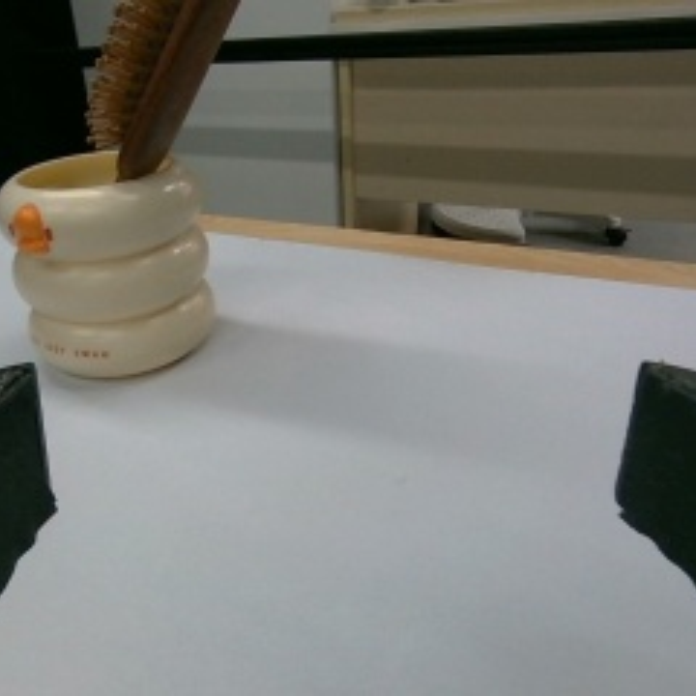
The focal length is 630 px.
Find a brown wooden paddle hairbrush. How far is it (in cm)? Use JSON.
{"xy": [152, 71], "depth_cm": 26.6}
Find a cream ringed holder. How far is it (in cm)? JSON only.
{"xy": [105, 268], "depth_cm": 29.7}
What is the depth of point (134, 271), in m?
0.302
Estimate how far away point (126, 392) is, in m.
0.318
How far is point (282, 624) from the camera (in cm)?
19.5
